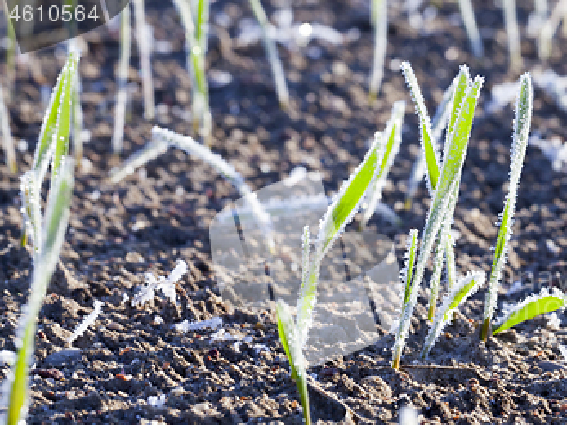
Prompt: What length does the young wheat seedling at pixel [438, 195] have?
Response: 8.3 cm.

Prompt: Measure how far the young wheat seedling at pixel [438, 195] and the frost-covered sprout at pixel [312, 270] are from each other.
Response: 4.1 cm.

